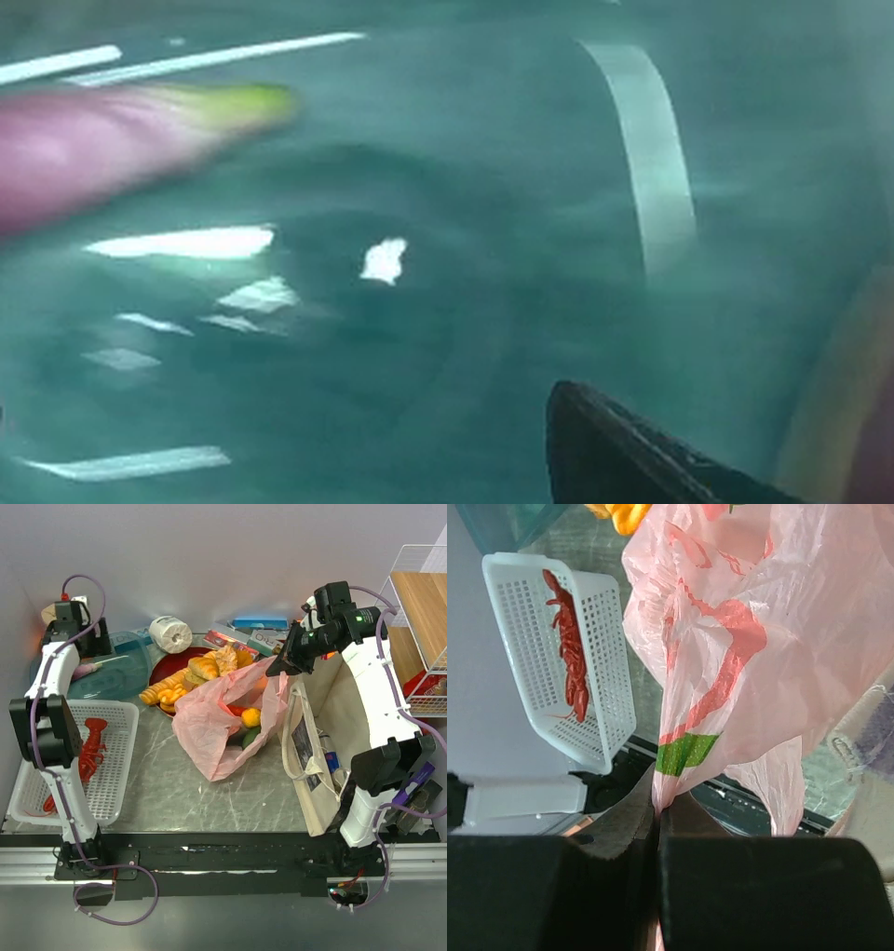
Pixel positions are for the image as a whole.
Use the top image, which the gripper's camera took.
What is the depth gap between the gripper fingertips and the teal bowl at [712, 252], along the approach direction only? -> 11.2 cm
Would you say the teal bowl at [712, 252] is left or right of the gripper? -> Right
